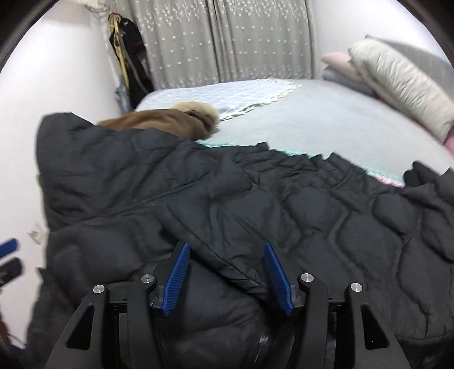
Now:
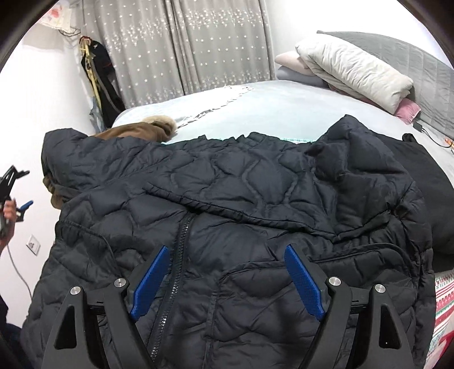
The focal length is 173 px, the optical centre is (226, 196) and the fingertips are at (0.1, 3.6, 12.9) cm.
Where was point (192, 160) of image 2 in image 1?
[249, 188]
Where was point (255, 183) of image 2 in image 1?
[350, 251]
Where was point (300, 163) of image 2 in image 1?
[403, 218]
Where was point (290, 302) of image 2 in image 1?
out of view
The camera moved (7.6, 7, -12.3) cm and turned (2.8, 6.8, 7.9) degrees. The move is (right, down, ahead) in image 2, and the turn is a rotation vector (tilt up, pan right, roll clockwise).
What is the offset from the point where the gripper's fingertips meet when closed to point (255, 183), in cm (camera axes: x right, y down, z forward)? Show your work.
Same point in image 1: (350, 251)
Lens distortion: too large to triangulate
Depth ≈ 26.3 cm
Right of the camera = (x - centre x) × depth / focal length = (255 - 226) × 26.3 / 173 = 4.4 cm
Down from the camera = (y - centre y) × depth / focal length = (183 - 196) × 26.3 / 173 = -2.0 cm
From the fingertips = (right, down, depth) - fingertips = (4.4, -2.0, 26.3) - (0.1, 3.6, 12.9) = (4.3, -5.6, 13.4) cm
Would closing now pinch that exact spot? no
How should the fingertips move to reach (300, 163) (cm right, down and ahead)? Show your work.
Same point in image 1: (403, 218)
Lens distortion: too large to triangulate
Depth ≈ 27.6 cm
Right of the camera ≈ 12.6 cm
Down from the camera ≈ -5.7 cm
From the fingertips = (right, down, depth) - fingertips = (12.6, -5.7, 27.6) - (0.1, 3.6, 12.9) = (12.5, -9.3, 14.7) cm
Would closing now pinch that exact spot? no
